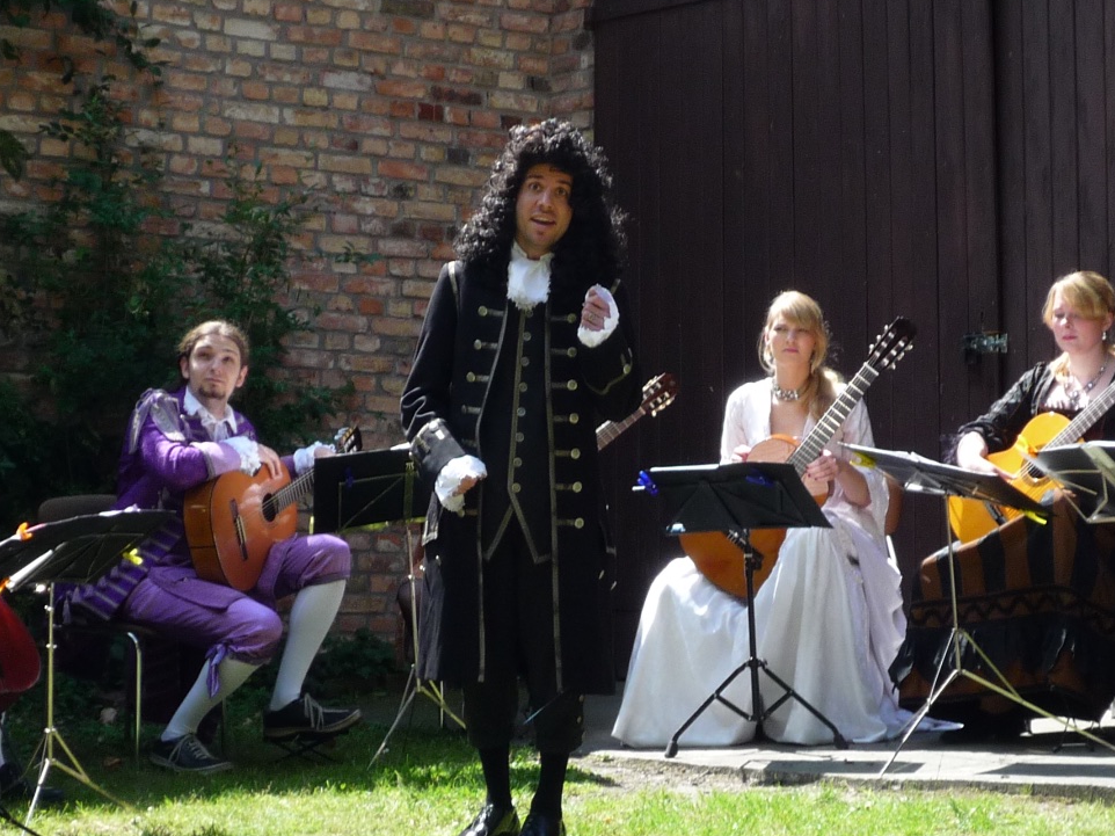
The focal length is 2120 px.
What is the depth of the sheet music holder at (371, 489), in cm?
612.9
